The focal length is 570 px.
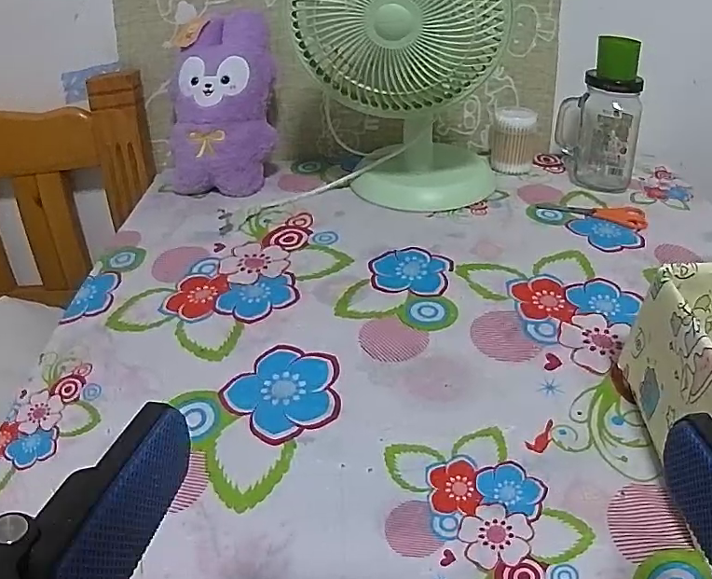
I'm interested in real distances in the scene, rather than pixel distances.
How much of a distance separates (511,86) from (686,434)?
0.705 meters

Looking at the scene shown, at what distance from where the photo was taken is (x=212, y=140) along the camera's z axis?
0.640 meters

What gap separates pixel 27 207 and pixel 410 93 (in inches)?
23.83

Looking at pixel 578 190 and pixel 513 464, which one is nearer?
pixel 513 464

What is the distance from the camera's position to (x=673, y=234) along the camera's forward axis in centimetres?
55.4

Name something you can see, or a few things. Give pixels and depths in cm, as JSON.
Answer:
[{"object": "flowered tablecloth", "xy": [324, 433], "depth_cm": 36.4}]

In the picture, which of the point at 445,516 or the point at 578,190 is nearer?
the point at 445,516

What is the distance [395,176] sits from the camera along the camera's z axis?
64.9 cm

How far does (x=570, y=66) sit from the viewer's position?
0.702 meters

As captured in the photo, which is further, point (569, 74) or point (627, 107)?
point (569, 74)

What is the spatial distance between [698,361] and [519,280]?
0.244m

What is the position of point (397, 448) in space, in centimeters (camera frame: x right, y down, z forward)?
(2.4, 10.0, 34.9)

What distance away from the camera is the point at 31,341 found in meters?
0.547

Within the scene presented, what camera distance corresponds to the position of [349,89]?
1.777 ft

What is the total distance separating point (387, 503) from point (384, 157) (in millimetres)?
435

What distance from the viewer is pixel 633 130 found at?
609 mm

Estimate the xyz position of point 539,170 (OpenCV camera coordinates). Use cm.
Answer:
(23.9, -15.5, 71.3)

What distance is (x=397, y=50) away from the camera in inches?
19.31
